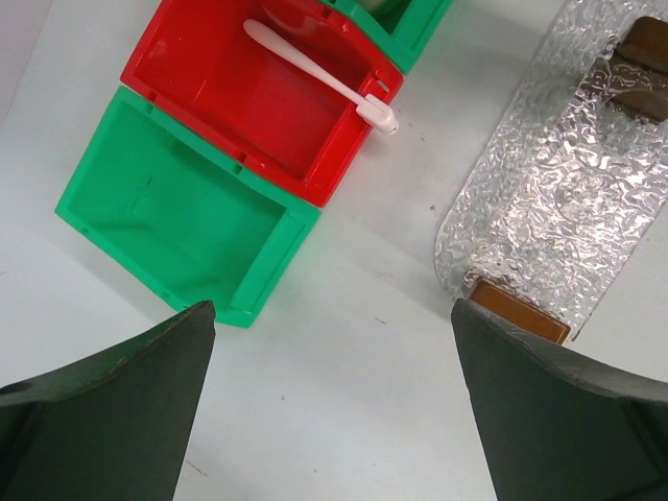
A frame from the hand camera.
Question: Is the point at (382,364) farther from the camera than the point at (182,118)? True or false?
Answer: true

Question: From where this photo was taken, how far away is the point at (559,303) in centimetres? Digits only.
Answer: 31.2

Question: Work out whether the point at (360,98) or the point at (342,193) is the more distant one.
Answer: point at (342,193)

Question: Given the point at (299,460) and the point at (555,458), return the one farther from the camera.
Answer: point at (299,460)

